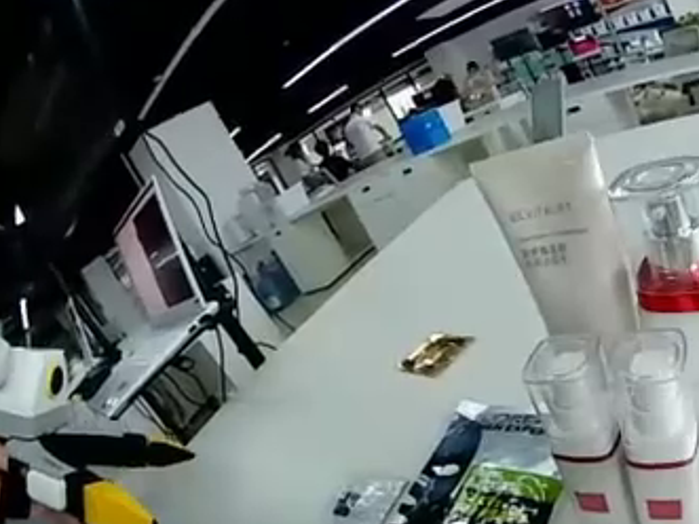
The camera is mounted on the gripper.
How far is the point at (x=326, y=396) from me, looking through this camera (centimetres)? Number only.
50
What's the camera's distance to the point at (x=275, y=451) (centimetres)? Number only.
45
I want to know how far the point at (x=393, y=191) is from the camera. (Unit: centimetres) Number only.
303
Is the point at (x=265, y=508) more than 30 cm from where the picture was taken? Reply YES or NO.
YES
Give me the depth of the point at (x=214, y=167). (Unit: centimetres) Number only.
454
